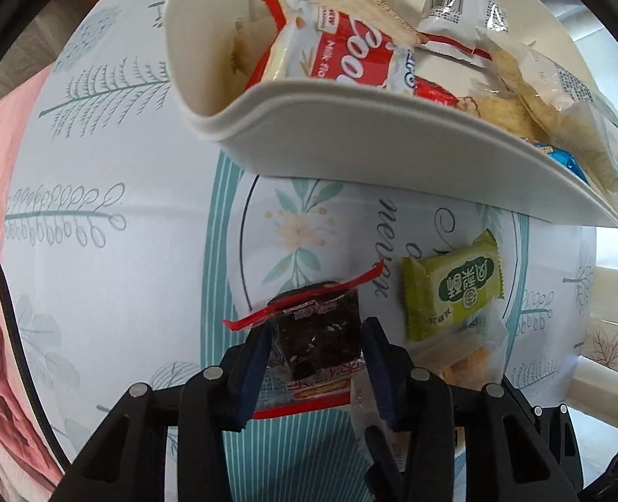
<question>How far away does the surface at column 366, row 280 sit from the point where this was shot in centimeters? Just the number.</question>
<answer>11.6</answer>
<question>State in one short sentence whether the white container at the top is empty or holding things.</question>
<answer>The white container is holding several wrapped packets.</answer>
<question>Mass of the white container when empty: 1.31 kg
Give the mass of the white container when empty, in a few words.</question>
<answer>1.31 kg</answer>
<question>From the viewpoint of this shot, is the green packet at column 457, row 288 under 7.8 cm away? Answer yes or no.</question>
<answer>No.</answer>
<question>depth from camera for the surface at column 322, row 335
(Unit: centimeters) Just the number.</question>
<answer>10.1</answer>
<question>Is the surface at column 168, row 367 farther from the camera than the surface at column 408, row 389? Answer yes or no.</question>
<answer>Yes.</answer>
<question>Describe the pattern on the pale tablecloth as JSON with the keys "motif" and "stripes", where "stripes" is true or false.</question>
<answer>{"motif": "leaves and sprigs", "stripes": true}</answer>
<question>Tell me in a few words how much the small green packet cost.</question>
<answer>Can't tell from the photo.</answer>
